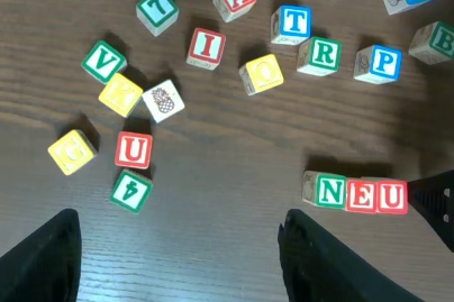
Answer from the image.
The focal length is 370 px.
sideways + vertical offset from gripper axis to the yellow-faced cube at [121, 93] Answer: Left 5.1 centimetres, down 6.8 centimetres
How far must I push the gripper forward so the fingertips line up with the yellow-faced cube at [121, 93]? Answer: About 23.0 centimetres
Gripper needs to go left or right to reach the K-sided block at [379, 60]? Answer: Right
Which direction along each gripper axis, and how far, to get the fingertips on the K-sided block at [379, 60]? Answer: Right 19.7 centimetres, down 4.8 centimetres, forward 26.6 centimetres
